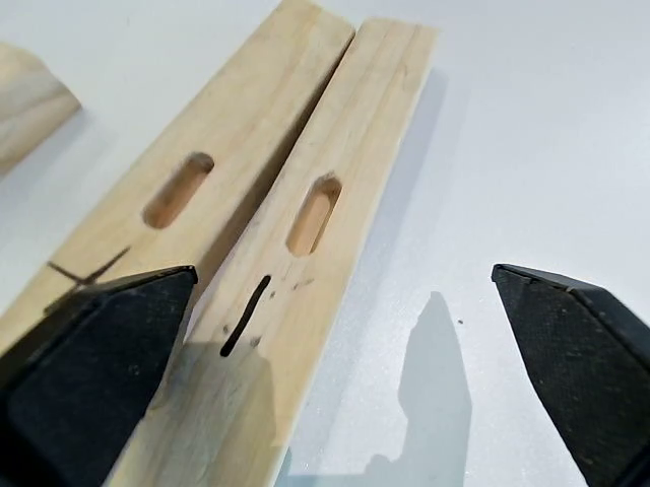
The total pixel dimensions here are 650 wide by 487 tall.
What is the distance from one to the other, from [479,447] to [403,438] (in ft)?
0.091

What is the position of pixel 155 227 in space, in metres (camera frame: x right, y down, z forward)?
(-0.067, -0.011, 0.114)

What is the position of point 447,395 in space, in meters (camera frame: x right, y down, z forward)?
(0.041, 0.052, 0.118)

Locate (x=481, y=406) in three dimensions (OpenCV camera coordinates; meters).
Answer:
(0.054, 0.056, 0.117)

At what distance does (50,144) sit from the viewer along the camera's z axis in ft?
0.507

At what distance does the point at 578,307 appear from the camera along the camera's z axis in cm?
6.4

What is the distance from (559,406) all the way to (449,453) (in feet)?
0.183

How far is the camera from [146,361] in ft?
0.244

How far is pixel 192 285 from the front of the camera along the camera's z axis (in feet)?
0.292

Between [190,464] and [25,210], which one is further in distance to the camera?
[25,210]

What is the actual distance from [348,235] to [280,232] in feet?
0.082

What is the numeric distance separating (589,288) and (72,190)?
0.650 feet

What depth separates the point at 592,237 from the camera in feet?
0.487

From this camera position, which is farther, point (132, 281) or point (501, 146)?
point (501, 146)

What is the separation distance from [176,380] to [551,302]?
102 millimetres

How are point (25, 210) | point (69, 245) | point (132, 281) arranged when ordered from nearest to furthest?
point (132, 281) < point (69, 245) < point (25, 210)

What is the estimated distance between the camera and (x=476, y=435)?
0.113 metres

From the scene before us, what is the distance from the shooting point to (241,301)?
3.98 inches

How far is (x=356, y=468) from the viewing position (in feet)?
0.353

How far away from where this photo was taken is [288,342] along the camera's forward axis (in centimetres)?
9.6

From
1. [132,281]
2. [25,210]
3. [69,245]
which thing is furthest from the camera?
[25,210]
